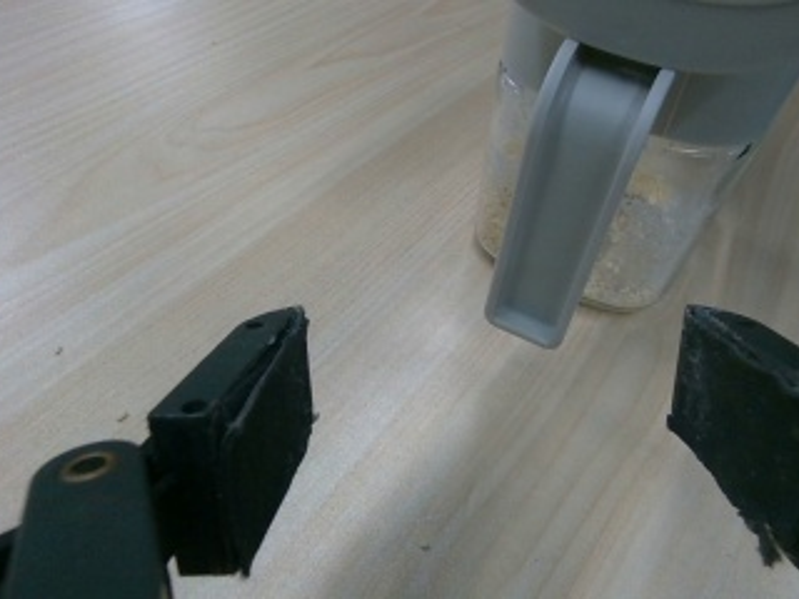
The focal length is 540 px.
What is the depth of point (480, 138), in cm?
23.7
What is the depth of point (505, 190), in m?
0.164
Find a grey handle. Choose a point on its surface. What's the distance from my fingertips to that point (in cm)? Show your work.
Where the fingertips would meet: at (501, 330), depth ~ 11.2 cm
Grey handle: at (605, 93), depth ~ 10.6 cm
Forward = object depth - fingertip depth = 10.6 - 11.2 = -0.6 cm
Right of the fingertips ~ 2.0 cm
Down from the fingertips ~ -4.7 cm
Distance = sqrt(forward**2 + right**2 + down**2) = sqrt((-0.6)**2 + 2.0**2 + (-4.7)**2) = 5.1 cm
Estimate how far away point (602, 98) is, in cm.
10.6
